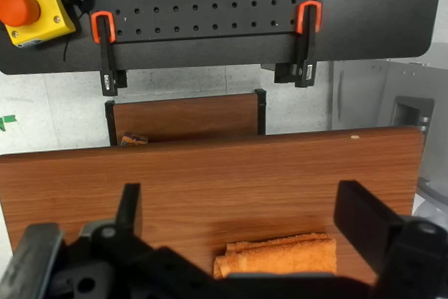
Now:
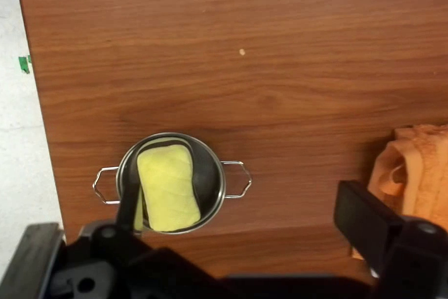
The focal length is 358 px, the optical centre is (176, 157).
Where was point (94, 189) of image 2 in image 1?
hidden
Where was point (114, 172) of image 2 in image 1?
hidden
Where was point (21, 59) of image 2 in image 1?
out of view
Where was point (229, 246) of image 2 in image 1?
out of view
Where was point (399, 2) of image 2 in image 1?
[219, 176]
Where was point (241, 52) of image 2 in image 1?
hidden
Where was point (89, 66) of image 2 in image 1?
[36, 209]
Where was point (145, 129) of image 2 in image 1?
hidden
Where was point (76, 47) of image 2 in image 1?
[27, 198]
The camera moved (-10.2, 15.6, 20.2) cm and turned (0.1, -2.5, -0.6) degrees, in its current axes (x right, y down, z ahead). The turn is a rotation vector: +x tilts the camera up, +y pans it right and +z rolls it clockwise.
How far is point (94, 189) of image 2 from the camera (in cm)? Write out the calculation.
Match in image 1: hidden, so can't triangulate
Estimated depth ≈ 36.0 cm
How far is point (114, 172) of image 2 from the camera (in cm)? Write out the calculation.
Match in image 1: hidden, so can't triangulate
Estimated depth ≈ 35.7 cm
